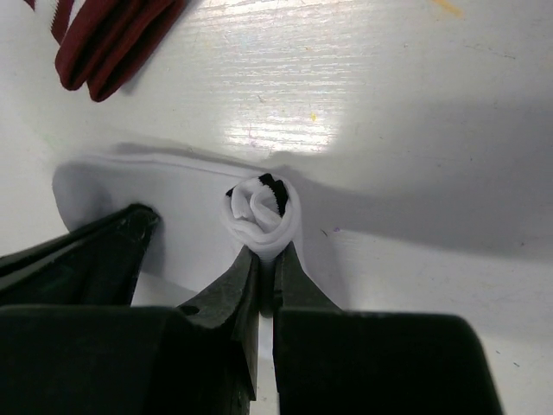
For this image, determine the depth of the spot at pixel x=358, y=282.
=> 171 millimetres.
So how far away from us is the spot at pixel x=155, y=62 in this picture?
=> 152 millimetres.
Depth estimate for the spot at pixel x=374, y=126, please.
=> 129 millimetres.
Is the spot at pixel x=398, y=242 nearer the camera than the spot at pixel x=225, y=295, or is it the reverse?
=> The spot at pixel x=225, y=295.
